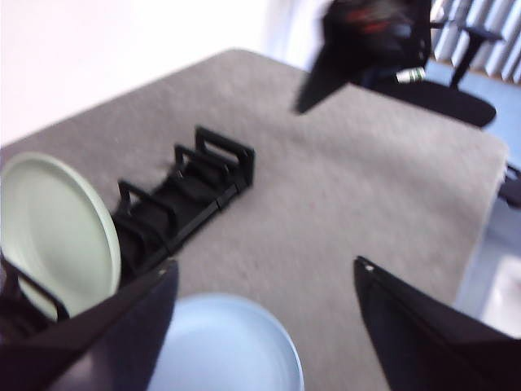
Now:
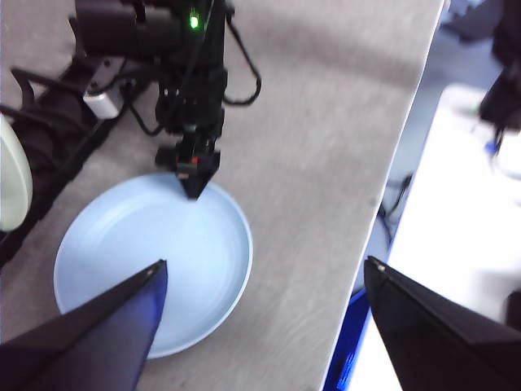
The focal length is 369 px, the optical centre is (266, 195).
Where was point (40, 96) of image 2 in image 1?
[133, 205]
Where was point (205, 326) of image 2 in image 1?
out of view
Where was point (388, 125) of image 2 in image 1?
[446, 287]
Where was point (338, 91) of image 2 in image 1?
[397, 245]
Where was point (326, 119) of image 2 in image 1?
hidden
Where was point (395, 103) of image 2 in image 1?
[453, 267]
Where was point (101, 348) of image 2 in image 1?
on the gripper
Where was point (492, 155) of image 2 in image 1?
out of view
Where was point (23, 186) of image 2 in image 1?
[107, 288]
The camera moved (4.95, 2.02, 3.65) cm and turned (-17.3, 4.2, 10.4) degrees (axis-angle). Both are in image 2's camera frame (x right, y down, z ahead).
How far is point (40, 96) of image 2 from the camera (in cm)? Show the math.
In image 1: (133, 205)
Lens distortion: small
With the camera's turn undone = (133, 205) rotated by (17.3, -4.2, -10.4) degrees = (91, 119)
Shift in x = 91 - 40 = 51 px
Pixels from centre = 91 - 266 = -175 px
Depth = (focal length * move right - pixels from centre * move ahead) / shift = (369 * 4.95 - (-175) * 3.65) / 51 = (1826.55 - (-638.75)) / 51 = 2465.3 / 51 = 48.3 cm
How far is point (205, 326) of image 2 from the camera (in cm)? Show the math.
In image 1: out of view, so can't triangulate
Depth by eye ~ 35.8 cm
